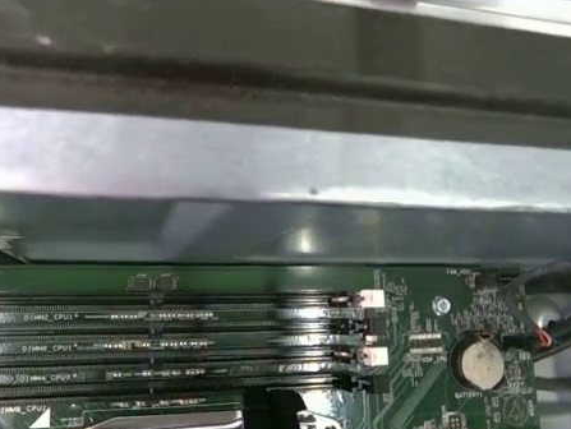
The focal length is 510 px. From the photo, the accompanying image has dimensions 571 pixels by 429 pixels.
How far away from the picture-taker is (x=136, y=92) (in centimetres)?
4.0

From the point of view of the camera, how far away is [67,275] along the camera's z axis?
0.171 m

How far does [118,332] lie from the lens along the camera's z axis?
173 mm

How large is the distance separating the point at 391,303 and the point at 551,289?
0.312 feet

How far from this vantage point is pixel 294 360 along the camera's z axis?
191mm

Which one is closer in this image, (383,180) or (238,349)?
(383,180)

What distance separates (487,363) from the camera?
213 millimetres

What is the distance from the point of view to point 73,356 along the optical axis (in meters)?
0.167

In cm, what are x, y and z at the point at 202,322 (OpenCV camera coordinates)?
(-3.0, 3.9, 18.3)

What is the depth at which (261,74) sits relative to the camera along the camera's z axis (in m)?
0.043

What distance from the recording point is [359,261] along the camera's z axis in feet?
0.658

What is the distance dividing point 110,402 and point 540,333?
16.5cm

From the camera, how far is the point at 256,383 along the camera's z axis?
0.181 meters

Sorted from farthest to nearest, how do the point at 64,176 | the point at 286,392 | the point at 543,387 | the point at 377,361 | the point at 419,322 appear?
the point at 543,387, the point at 419,322, the point at 377,361, the point at 286,392, the point at 64,176

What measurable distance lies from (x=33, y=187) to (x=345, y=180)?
2.6 centimetres

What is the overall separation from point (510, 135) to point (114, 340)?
155 mm

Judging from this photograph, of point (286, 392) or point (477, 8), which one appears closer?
point (286, 392)

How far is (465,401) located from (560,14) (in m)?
0.230

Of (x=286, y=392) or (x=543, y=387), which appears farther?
(x=543, y=387)

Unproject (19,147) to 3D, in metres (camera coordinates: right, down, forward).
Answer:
(-0.020, -0.005, 0.037)

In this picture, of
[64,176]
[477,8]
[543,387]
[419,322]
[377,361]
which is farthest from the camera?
[477,8]

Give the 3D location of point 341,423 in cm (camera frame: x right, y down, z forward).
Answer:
(2.1, 8.0, 19.5)
